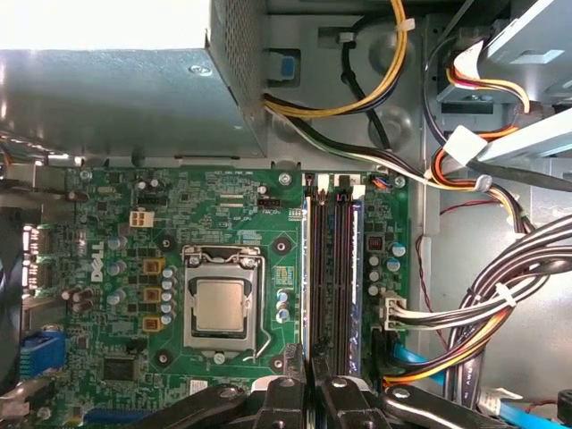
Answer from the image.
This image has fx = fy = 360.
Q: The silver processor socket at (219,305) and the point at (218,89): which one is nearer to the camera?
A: The point at (218,89).
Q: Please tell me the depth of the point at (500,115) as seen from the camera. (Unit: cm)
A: 22.8 cm.
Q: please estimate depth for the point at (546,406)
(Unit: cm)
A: 22.6 cm.
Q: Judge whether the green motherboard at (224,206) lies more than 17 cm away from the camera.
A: Yes.
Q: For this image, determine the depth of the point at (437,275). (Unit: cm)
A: 23.9 cm.
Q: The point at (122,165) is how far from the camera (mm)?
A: 243 mm.
